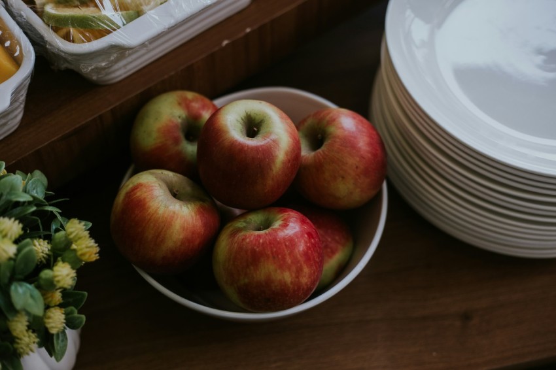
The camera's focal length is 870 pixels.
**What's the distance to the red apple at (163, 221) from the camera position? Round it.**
62 centimeters.

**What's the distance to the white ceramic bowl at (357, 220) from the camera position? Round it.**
72 centimeters.

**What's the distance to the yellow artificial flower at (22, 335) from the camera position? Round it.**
52 centimeters.

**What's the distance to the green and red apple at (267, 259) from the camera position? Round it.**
61 centimeters.

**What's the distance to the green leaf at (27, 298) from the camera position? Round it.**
52 centimeters.

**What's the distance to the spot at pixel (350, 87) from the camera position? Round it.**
83 centimeters.

